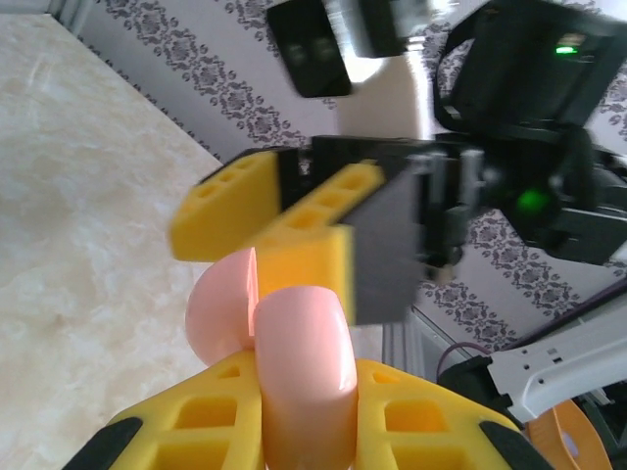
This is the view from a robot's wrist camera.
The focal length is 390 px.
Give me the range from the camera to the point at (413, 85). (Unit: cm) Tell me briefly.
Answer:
The distance from the camera to the point at (413, 85) is 15.8 cm.
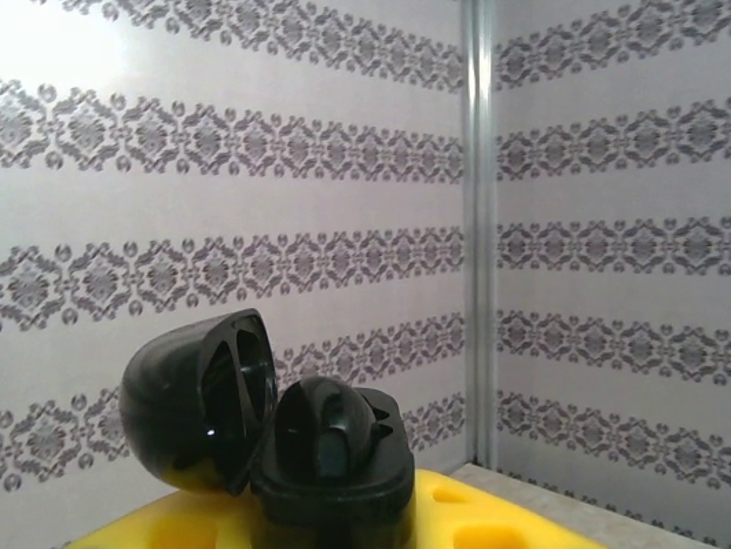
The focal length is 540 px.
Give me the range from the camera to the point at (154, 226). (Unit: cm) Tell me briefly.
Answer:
The distance from the camera to the point at (154, 226) is 51.5 cm.
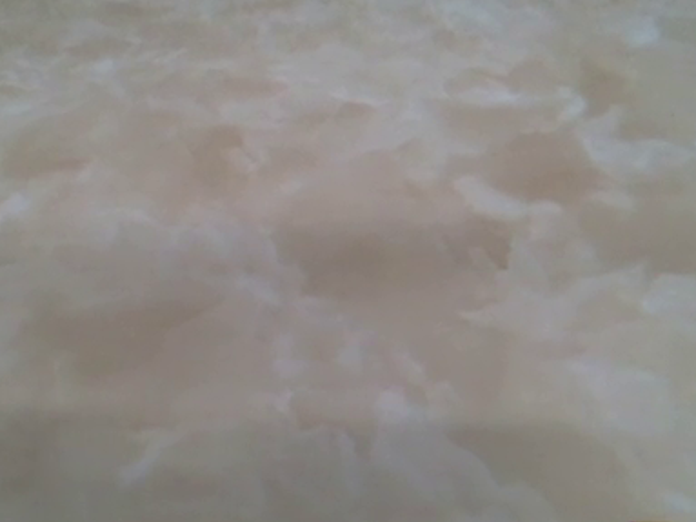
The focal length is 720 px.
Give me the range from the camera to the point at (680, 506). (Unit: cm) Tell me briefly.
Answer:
The distance from the camera to the point at (680, 506) is 17.3 cm.
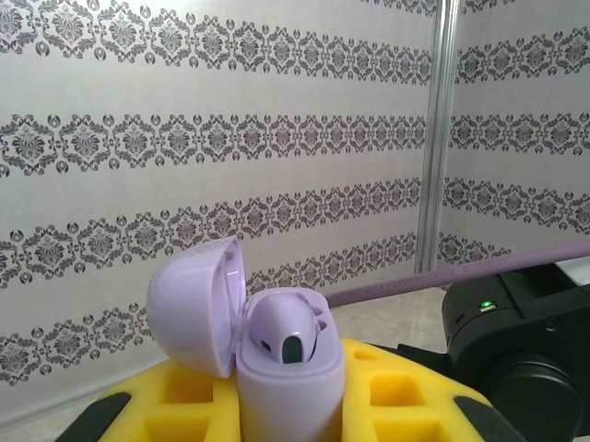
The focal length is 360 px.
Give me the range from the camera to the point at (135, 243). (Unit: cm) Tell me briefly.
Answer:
The distance from the camera to the point at (135, 243) is 51.7 cm.
